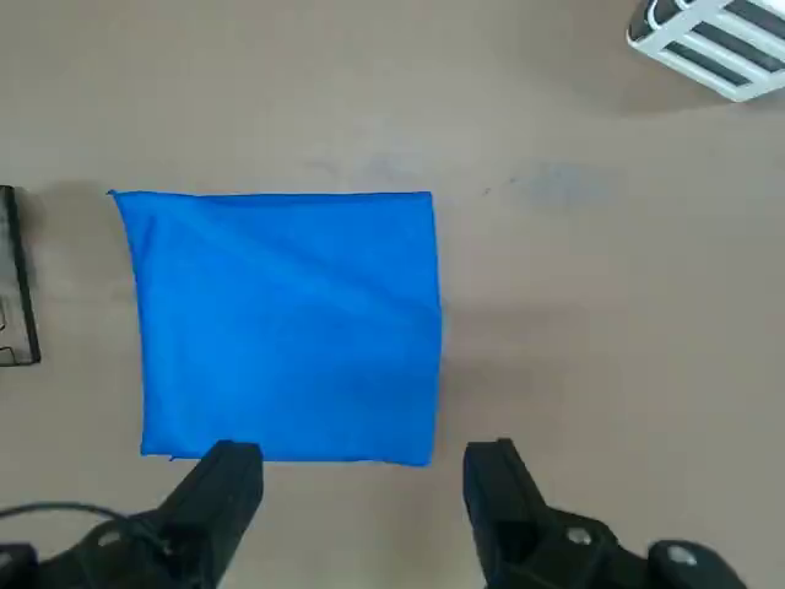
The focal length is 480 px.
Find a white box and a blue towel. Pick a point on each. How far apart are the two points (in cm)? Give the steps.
White box: at (718, 37), depth ≈ 47.2 cm
Blue towel: at (288, 324), depth ≈ 60.0 cm
Difference across the image ≈ 54.5 cm
Depth difference = 60.0 - 47.2 = 12.8 cm
Straight-line distance = sqrt(difference across the image^2 + depth difference^2) = sqrt(54.5^2 + 12.8^2) = 56.0 cm
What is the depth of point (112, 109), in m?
0.56
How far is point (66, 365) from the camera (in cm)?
61.7
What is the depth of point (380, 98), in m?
0.56
